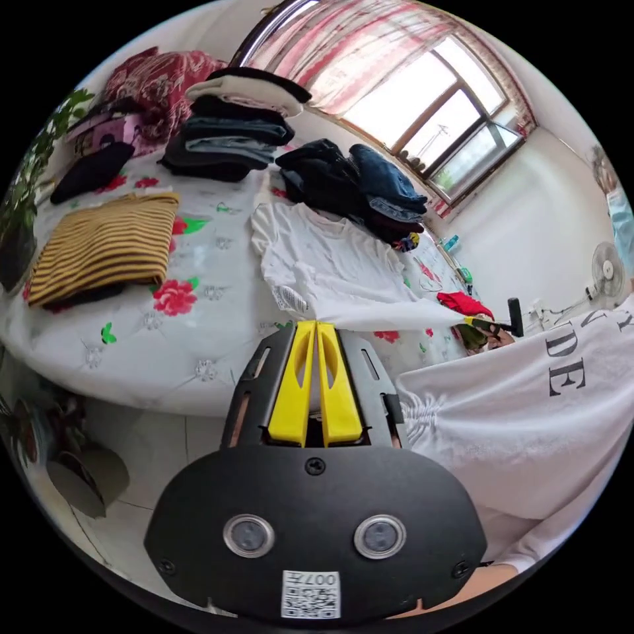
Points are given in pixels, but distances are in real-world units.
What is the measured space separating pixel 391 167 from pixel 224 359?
1.04 m

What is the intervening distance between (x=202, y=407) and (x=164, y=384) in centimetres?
7.3

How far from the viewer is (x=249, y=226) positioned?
48.2 cm

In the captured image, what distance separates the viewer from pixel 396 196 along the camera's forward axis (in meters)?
0.68

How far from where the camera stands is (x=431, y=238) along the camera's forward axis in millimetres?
1925

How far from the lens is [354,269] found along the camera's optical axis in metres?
0.62

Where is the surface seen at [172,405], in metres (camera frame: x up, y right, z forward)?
(-0.136, -0.238, 0.227)

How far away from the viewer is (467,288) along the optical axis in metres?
1.79

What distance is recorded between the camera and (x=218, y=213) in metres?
0.45

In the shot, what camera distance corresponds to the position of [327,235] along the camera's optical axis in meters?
0.64

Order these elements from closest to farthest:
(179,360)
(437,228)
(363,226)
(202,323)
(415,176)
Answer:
(179,360) → (202,323) → (363,226) → (415,176) → (437,228)

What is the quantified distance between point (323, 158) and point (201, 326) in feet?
2.56

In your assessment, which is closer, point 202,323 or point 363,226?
point 202,323

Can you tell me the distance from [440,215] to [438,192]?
35.8cm

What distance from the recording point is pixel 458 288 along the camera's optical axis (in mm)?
1497

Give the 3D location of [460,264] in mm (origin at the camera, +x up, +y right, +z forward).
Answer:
(779, 1928, 2013)

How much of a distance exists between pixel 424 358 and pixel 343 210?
71.6 cm

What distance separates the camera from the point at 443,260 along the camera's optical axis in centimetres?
167.7

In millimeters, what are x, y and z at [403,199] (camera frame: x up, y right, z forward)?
(566, 391, 695)

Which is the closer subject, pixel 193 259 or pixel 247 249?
pixel 193 259

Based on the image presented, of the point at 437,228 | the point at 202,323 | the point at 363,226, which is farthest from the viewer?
the point at 437,228

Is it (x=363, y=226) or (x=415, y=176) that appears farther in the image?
(x=415, y=176)

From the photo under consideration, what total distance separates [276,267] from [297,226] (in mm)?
236
